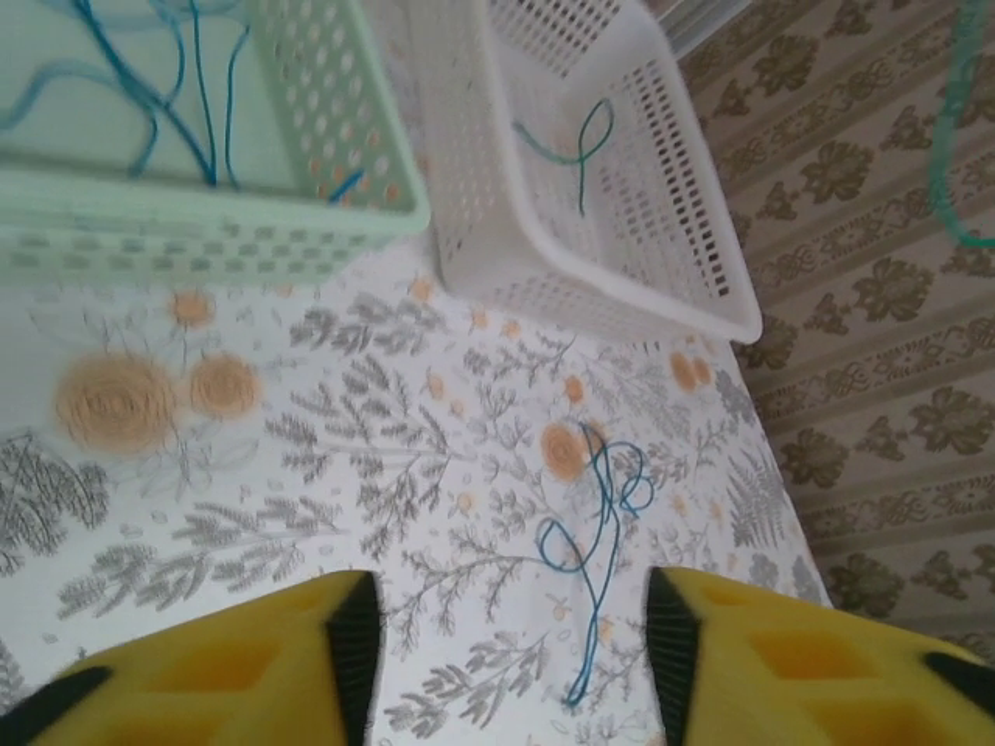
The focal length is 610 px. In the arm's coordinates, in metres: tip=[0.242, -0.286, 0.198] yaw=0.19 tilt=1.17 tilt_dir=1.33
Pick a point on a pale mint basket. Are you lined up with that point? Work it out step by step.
Pale mint basket: pixel (70, 224)
Going straight down, the gripper lands at: (146, 674)
Offset right in the image: about -0.072 m
Offset up in the image: about 0.123 m
Image right, in the arm's axes = (cos(yaw), sin(yaw)) = (cos(0.19), sin(0.19)) = (0.982, 0.189)
Image up, in the arm's axes = (-sin(yaw), cos(yaw)) = (-0.189, 0.982)
Move = offset right * image right + offset up * image up = -0.072 * (0.982, 0.189) + 0.123 * (-0.189, 0.982) = (-0.094, 0.107) m
New position = tip + move = (0.242, -0.286) + (-0.094, 0.107) = (0.148, -0.179) m
Distance to move = sqrt((-0.094)^2 + 0.107^2) = 0.142 m
Lined up (within 0.02 m)? 0.142 >= 0.02, so no
